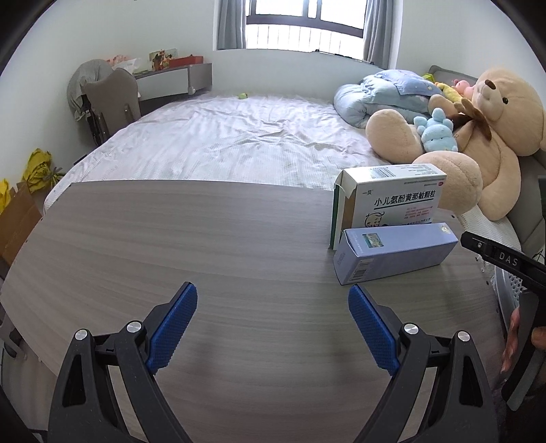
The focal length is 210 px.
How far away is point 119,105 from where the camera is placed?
2.874 feet

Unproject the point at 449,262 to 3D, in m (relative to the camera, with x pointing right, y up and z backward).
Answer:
(0.235, -0.046, -0.202)

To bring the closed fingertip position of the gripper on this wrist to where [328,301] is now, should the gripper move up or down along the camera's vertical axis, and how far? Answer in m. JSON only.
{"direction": "down", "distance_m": 0.029}

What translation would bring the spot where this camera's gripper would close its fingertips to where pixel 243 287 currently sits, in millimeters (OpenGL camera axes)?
(-26, -17, -46)

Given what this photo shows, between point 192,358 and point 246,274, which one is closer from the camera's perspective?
point 192,358

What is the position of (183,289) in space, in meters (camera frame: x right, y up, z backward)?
(-0.049, -0.033, -0.103)

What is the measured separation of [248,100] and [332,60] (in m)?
0.80

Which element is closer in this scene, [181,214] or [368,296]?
[368,296]

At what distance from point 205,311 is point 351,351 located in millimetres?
124

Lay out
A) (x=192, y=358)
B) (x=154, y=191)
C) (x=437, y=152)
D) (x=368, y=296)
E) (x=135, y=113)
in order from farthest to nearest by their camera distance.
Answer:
(x=135, y=113) > (x=437, y=152) > (x=154, y=191) > (x=192, y=358) > (x=368, y=296)

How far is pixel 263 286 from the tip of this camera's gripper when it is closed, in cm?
5.1

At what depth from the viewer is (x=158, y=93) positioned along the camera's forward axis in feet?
3.45

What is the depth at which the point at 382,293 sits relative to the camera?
0.576ft

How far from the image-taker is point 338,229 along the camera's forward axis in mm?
188

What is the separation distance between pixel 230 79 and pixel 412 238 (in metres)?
1.73

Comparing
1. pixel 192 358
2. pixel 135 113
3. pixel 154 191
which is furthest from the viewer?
pixel 135 113

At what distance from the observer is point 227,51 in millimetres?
1167

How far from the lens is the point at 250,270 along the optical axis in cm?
18.9

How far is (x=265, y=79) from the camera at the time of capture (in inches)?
52.29

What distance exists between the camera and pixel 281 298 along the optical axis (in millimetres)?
171

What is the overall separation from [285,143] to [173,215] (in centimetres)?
50.7

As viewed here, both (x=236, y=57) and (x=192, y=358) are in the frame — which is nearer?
(x=192, y=358)

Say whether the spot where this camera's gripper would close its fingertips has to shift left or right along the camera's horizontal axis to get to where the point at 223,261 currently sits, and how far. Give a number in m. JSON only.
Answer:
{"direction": "left", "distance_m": 0.048}

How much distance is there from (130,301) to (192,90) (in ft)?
4.57

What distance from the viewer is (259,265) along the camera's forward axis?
0.636 feet

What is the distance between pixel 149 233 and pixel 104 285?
0.268ft

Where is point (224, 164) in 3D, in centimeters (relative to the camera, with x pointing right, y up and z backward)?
(-12.8, 16.5, -51.4)
